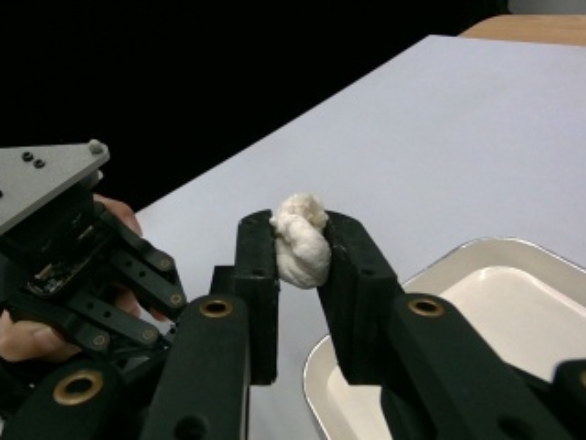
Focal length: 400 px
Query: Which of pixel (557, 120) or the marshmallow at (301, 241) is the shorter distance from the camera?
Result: the marshmallow at (301, 241)
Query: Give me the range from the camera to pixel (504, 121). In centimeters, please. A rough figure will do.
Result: approx. 35 centimetres
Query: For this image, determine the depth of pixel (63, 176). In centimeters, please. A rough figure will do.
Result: approx. 15 centimetres
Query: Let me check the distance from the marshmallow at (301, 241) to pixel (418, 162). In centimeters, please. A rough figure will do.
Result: approx. 29 centimetres
